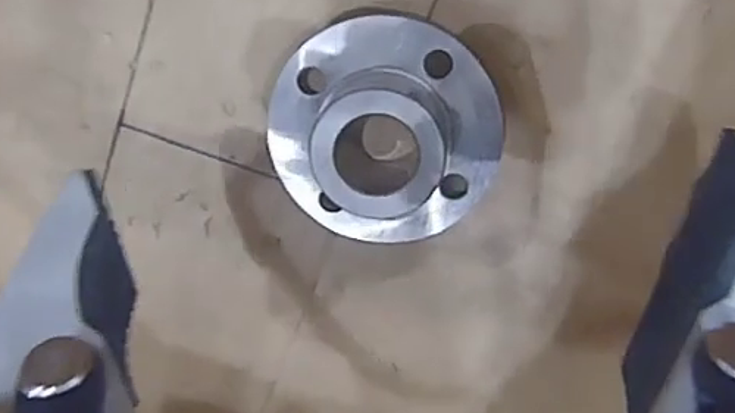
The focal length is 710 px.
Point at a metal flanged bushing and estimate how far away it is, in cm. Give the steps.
Pixel: (381, 112)
Edges: (268, 127), (503, 127)
Apparent size = 503 - 268 = 235 px
True size ≈ 5.5 cm
Depth = focal length · true size / apparent size = 710 · 5.5 / 235 = 16.6 cm
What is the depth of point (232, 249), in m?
0.185
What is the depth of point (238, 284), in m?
0.189
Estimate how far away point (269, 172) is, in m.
0.178
